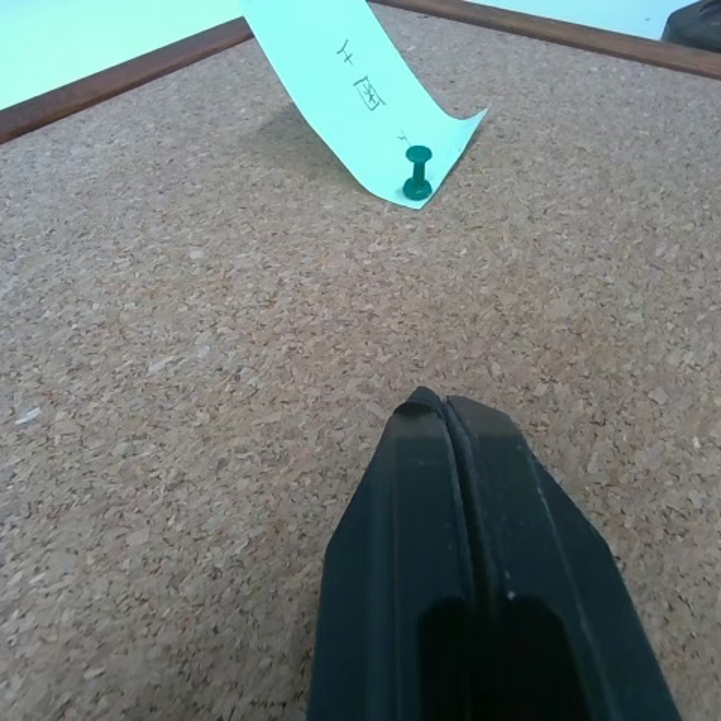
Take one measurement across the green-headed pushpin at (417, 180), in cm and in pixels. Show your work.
Physical span ~ 1.4 cm
Endpoints: (417, 146), (417, 200)
Span in the image = 200 - 146 = 54 px
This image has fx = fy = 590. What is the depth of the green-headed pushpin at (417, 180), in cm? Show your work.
Depth = focal length * physical span / span in the image = 590 * 1.4 / 54 = 15.3 cm
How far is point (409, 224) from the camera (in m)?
0.15
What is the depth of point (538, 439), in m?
0.11
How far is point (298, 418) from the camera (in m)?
0.11
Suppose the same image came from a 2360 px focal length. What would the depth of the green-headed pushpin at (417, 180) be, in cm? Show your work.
Depth = focal length * physical span / span in the image = 2360 * 1.4 / 54 = 61.2 cm
